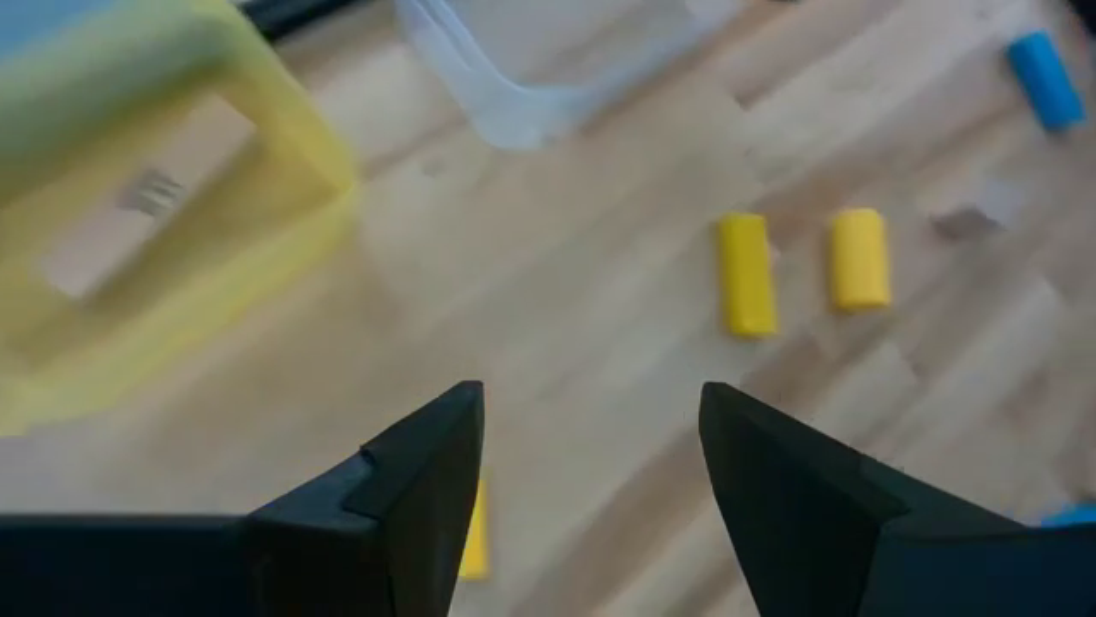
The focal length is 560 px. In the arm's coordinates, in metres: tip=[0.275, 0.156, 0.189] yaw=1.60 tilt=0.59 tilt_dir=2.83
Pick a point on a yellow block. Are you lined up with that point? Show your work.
Yellow block: pixel (744, 240)
Spot straight below the gripper: (491, 421)
Offset right in the picture ≈ 0.151 m
Offset up in the picture ≈ 0.110 m
Picture right, in the arm's axes = (cos(yaw), sin(yaw)) = (cos(1.60), sin(1.60)) = (-0.029, 1.000)
Picture up, in the arm's axes = (-sin(yaw), cos(yaw)) = (-1.000, -0.029)
Move = offset right × picture right + offset up × picture up = 0.151 × (-0.029, 1.000) + 0.110 × (-1.000, -0.029) = (-0.114, 0.148) m
Target = tip + move = (0.275, 0.156) + (-0.114, 0.148) = (0.161, 0.304) m
Distance to move = √((-0.114)² + 0.148²) = 0.187 m
Lined up (within 0.02 m)? 0.187 ≥ 0.02, so no
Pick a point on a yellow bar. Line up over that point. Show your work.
Yellow bar: pixel (476, 556)
Spot straight below the gripper: (491, 421)
Offset right in the picture ≈ -0.007 m
Offset up in the picture ≈ -0.067 m
Picture right, in the arm's axes = (cos(yaw), sin(yaw)) = (cos(1.60), sin(1.60)) = (-0.029, 1.000)
Picture up, in the arm's axes = (-sin(yaw), cos(yaw)) = (-1.000, -0.029)
Move = offset right × picture right + offset up × picture up = -0.007 × (-0.029, 1.000) + (-0.067) × (-1.000, -0.029) = (0.067, -0.005) m
Target = tip + move = (0.275, 0.156) + (0.067, -0.005) = (0.342, 0.151) m
Distance to move = √(0.067² + (-0.005)²) = 0.067 m
Lined up before moving (within 0.02 m)? 0.067 ≥ 0.02, so no
